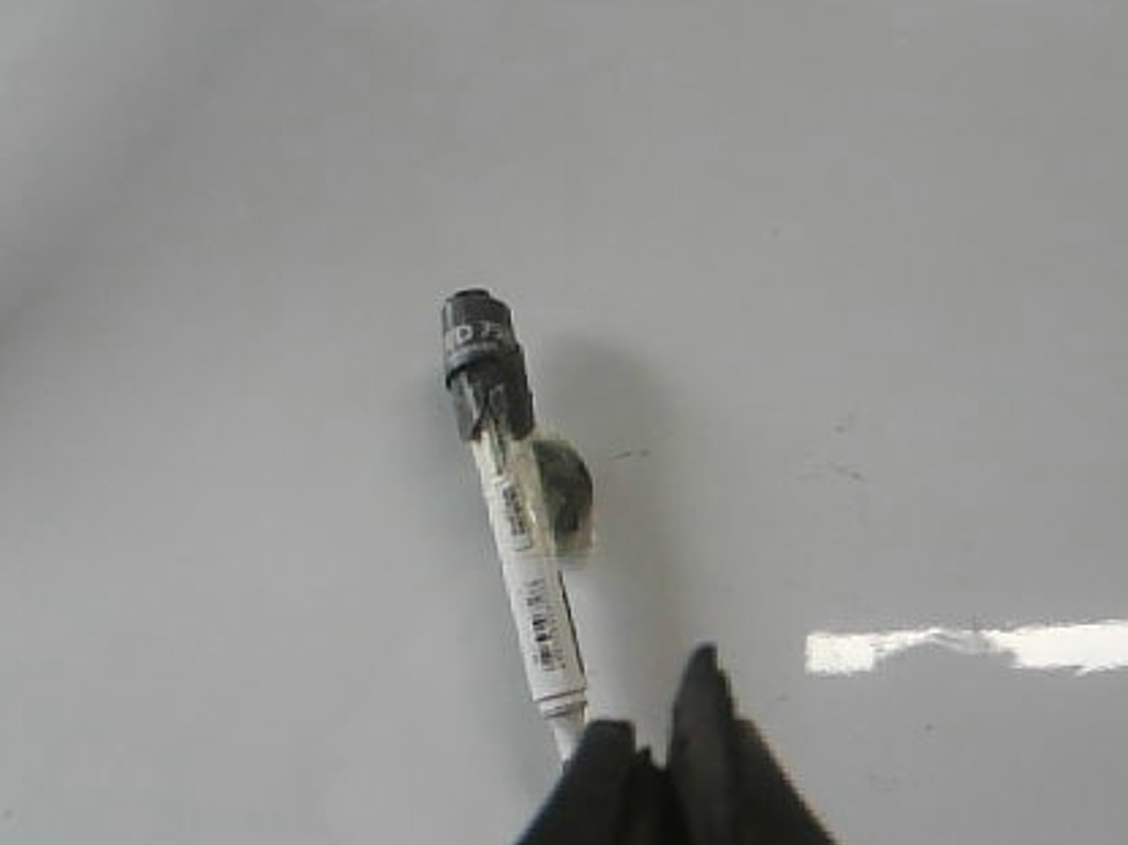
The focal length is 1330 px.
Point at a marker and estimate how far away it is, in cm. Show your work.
Location: (485, 354)
Edge pixels: (470, 293), (558, 749)
Size in pixels = sqrt((558 - 470)^2 + (749 - 293)^2) = 464 px
Physical size: about 12.4 cm
Depth = focal length * physical size / size in pixels = 1330 * 12.4 / 464 = 35.5 cm
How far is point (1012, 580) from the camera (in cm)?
36.6
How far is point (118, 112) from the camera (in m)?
0.40
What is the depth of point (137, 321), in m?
0.39
